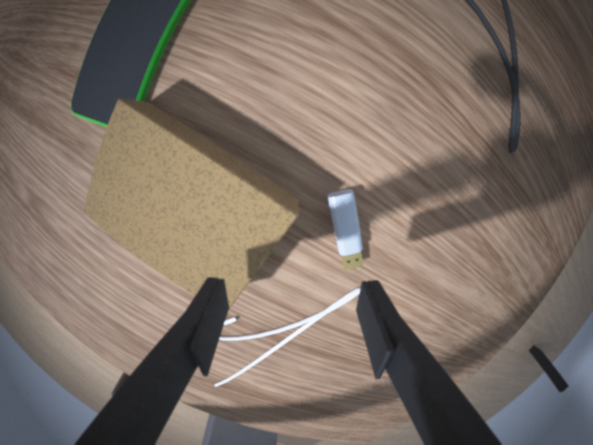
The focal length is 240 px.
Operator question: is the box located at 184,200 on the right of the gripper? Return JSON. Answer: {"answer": false}
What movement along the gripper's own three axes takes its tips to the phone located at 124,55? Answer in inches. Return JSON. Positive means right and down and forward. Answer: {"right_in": -4.1, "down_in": -5.1, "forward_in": 1.7}
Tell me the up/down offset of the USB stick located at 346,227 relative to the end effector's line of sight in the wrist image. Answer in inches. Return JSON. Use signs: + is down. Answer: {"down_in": -0.7}
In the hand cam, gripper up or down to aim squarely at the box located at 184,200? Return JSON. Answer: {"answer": "up"}
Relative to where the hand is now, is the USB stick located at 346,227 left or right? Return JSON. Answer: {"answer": "right"}
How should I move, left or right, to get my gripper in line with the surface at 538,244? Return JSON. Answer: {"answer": "right"}
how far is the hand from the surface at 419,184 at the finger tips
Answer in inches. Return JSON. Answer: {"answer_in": 4.0}
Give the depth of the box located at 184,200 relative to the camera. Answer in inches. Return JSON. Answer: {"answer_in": 4.1}
